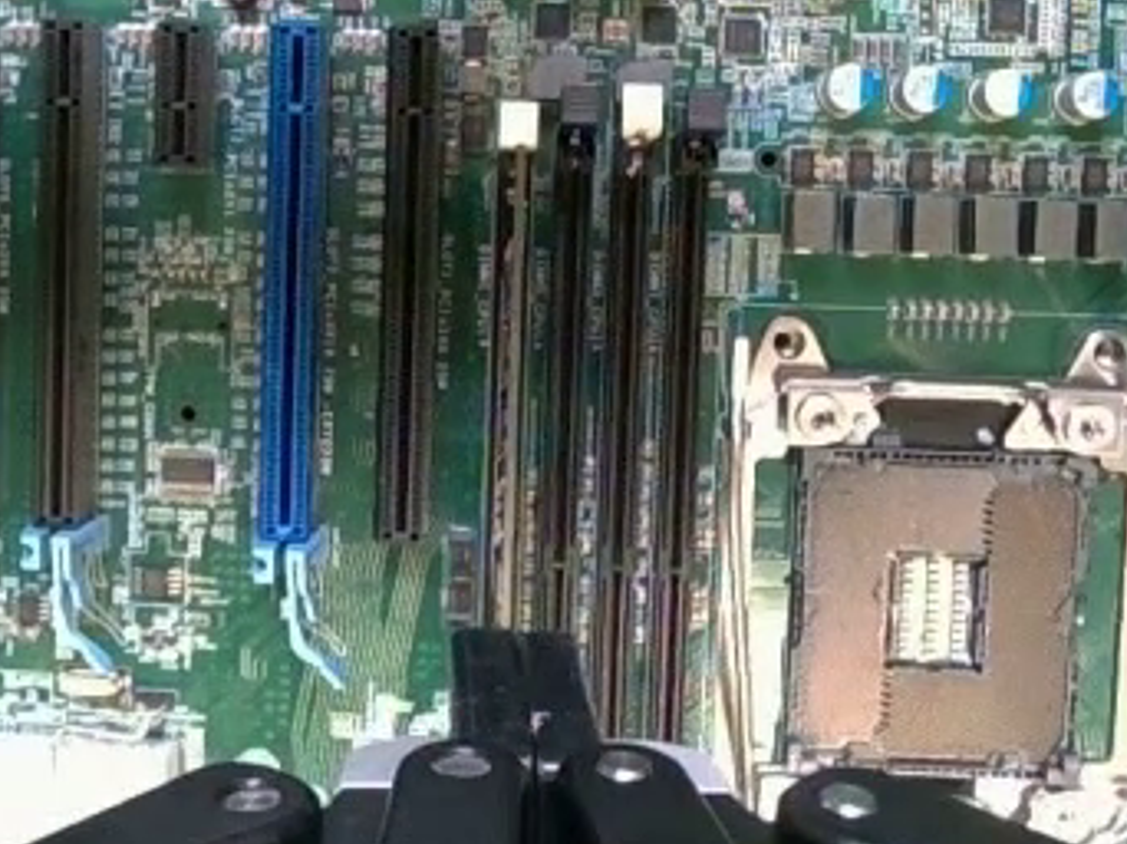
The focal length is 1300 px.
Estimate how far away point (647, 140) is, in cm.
21.8
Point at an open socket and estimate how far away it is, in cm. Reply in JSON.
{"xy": [953, 598], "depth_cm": 23.0}
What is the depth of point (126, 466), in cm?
23.8
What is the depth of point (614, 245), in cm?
22.8
